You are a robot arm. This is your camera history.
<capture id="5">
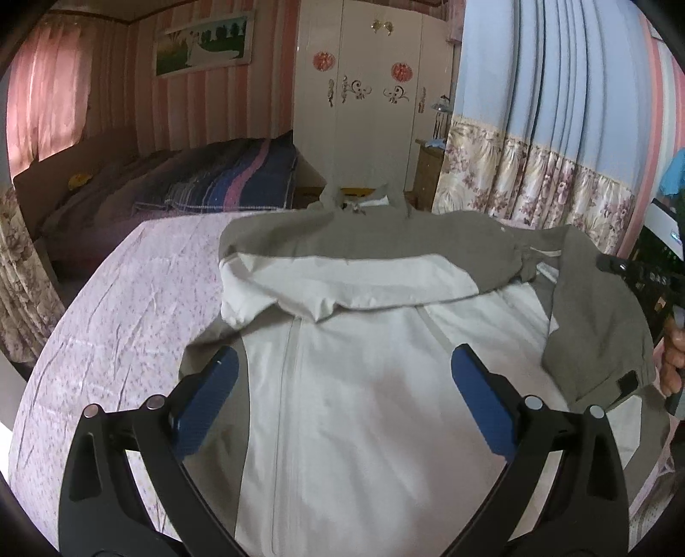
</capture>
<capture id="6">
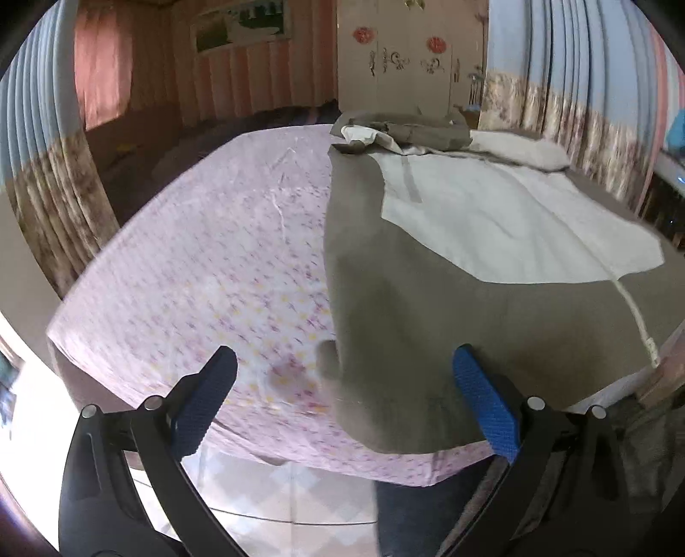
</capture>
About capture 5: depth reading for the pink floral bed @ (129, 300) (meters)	0.288
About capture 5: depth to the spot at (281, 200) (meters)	1.243
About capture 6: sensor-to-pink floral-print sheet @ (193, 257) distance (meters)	0.199
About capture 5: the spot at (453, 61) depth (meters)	1.932
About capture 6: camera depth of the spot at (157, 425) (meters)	0.052
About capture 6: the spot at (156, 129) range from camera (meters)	2.231
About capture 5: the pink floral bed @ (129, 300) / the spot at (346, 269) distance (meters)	0.320
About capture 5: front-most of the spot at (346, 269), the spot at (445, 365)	spot at (445, 365)
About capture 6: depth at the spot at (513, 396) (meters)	0.066
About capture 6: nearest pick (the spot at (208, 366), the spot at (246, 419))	spot at (208, 366)
